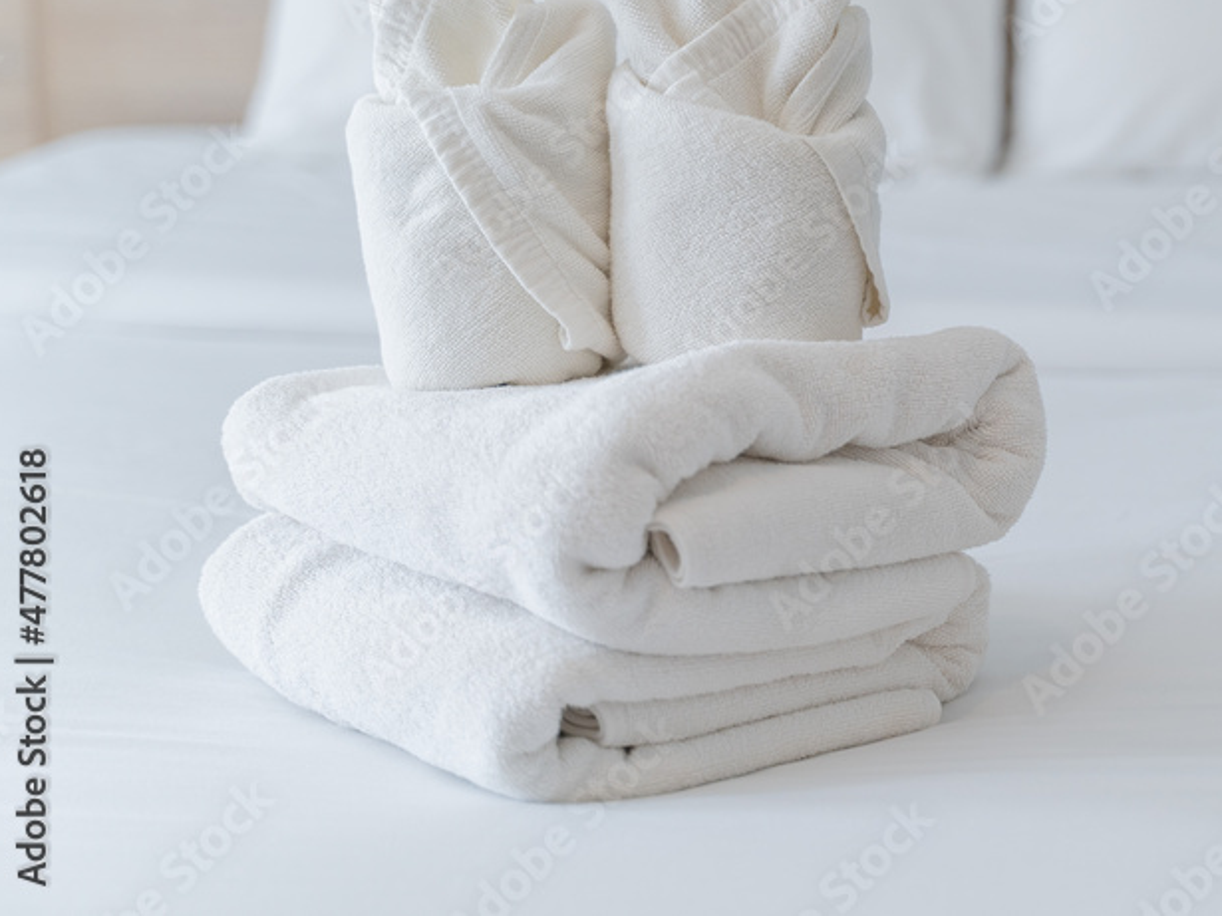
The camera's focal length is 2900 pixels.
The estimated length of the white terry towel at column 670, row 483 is 34 cm.
